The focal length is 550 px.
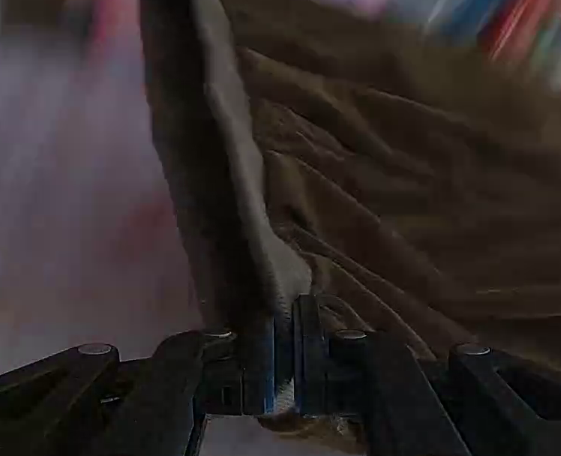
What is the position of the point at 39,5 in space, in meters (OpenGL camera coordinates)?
(-0.295, 0.265, -0.598)

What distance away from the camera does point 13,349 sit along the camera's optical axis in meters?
0.333

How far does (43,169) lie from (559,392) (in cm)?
47.2

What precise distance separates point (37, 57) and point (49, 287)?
35.0 centimetres

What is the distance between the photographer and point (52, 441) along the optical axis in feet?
0.207

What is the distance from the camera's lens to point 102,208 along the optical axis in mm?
453

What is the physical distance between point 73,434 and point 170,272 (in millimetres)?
358

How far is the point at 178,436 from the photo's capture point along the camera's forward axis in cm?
6.6

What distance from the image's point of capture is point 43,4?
60.2 centimetres

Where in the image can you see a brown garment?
[416, 156]

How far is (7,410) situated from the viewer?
0.071 m

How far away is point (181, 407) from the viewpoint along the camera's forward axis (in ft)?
0.238

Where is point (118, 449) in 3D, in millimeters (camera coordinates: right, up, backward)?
(-19, -27, -62)

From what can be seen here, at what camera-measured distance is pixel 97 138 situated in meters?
0.520
